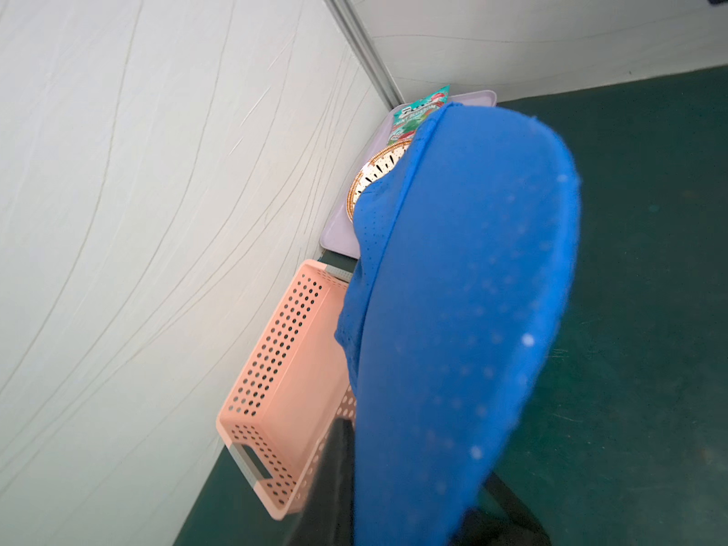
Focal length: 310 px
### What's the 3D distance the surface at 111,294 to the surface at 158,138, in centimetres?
21.4 cm

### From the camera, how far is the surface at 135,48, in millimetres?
385 mm

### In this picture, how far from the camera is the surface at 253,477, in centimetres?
40.1 cm

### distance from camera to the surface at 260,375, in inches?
20.6 in

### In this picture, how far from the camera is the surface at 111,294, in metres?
0.417 m

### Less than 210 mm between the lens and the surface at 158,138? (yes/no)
no

